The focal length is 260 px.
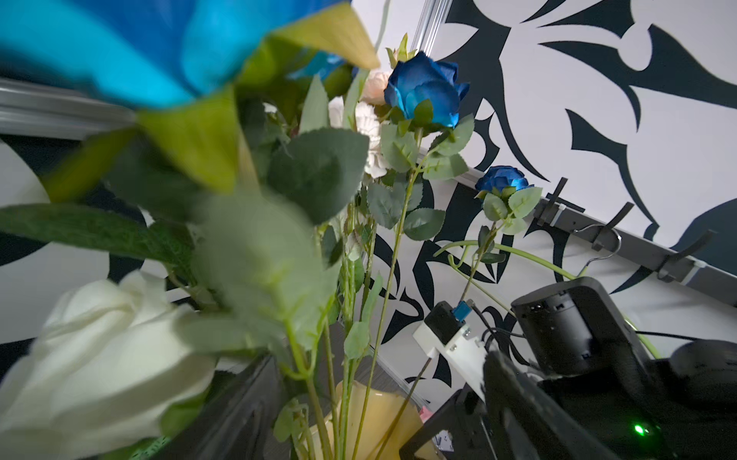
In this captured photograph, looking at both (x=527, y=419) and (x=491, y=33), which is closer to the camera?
(x=527, y=419)

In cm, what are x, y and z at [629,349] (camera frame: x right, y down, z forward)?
(17.9, 8.5, 18.2)

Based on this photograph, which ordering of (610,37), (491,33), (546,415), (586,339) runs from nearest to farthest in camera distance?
(546,415) → (586,339) → (610,37) → (491,33)

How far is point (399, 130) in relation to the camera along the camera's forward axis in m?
0.205

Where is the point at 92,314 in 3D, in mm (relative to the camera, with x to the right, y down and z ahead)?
(-98, 30, 89)

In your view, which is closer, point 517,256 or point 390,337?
point 517,256

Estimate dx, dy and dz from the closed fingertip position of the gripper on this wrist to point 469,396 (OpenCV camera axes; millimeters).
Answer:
(86, 99, 139)

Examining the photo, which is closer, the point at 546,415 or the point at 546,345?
the point at 546,415

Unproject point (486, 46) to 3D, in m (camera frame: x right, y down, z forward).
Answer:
(0.202, -0.299, 0.468)

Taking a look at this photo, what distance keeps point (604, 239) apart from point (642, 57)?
241mm

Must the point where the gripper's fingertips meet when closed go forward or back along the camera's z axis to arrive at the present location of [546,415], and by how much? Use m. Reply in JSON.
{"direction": "back", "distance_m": 0.032}

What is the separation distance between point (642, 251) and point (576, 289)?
10.17 inches

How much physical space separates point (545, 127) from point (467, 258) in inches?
10.06

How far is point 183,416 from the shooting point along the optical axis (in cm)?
9.0

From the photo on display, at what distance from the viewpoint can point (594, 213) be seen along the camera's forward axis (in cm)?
40.3

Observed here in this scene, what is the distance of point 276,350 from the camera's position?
3.61 inches

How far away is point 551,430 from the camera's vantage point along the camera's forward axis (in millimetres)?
59

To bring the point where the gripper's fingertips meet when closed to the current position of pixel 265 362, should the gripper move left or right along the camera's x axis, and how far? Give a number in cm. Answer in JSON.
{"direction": "left", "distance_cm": 3.8}

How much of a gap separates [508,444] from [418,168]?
0.175 metres

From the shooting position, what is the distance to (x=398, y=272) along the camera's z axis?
621 millimetres

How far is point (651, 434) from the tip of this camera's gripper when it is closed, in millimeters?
206

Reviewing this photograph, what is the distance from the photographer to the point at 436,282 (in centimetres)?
56.8

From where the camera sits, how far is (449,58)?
50.8 cm

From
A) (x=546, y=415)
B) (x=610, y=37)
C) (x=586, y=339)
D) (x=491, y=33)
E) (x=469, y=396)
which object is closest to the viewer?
(x=546, y=415)

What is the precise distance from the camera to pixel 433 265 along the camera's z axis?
1.861 feet

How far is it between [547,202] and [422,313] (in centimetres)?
33.7

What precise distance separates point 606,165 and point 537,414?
0.466 metres
